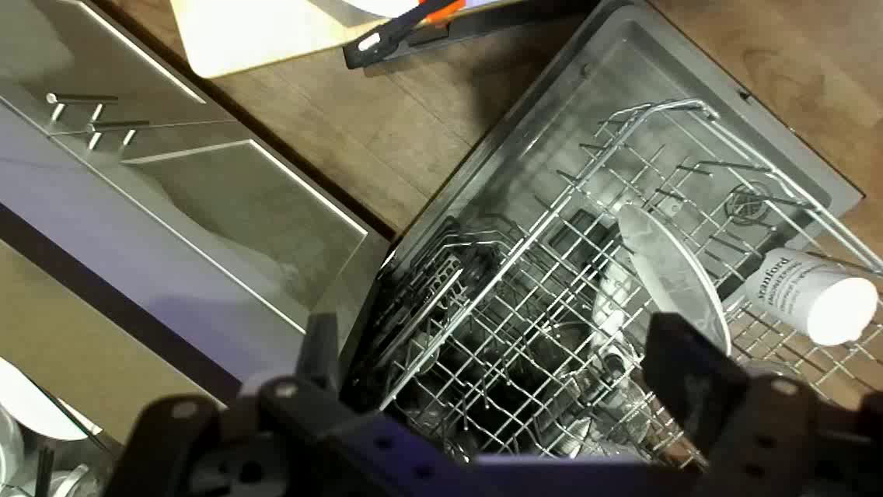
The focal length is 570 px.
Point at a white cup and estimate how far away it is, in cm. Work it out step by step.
Pixel: (793, 292)
Opposite edges: (791, 328), (830, 264)
Apparent span = √((830 − 791)² + (328 − 264)²) = 75 px
Real span ≈ 7.8 cm
Depth = focal length × real span ÷ apparent span = 570 × 7.8 ÷ 75 = 59.3 cm
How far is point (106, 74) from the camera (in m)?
0.992
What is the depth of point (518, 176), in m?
1.124
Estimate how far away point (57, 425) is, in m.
0.689
